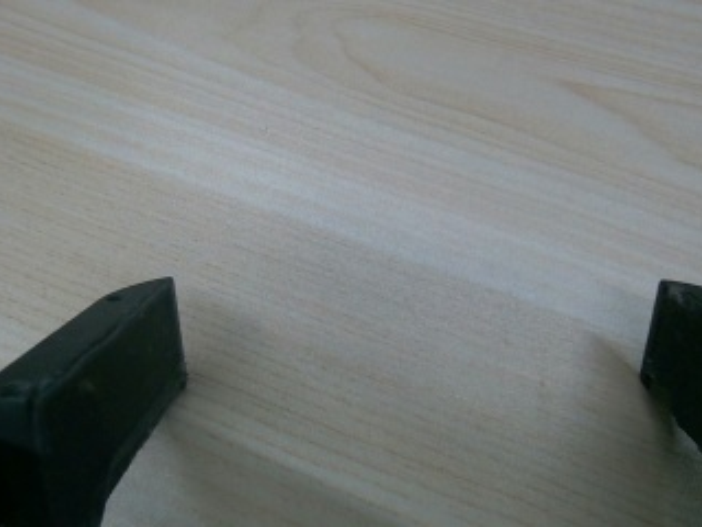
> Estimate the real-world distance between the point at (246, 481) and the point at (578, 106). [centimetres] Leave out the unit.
12.3
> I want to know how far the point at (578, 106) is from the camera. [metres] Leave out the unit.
0.128
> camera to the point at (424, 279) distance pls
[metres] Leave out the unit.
0.106
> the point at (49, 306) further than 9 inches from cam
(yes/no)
no
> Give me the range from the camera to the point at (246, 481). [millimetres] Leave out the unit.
90
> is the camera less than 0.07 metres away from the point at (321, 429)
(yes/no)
no
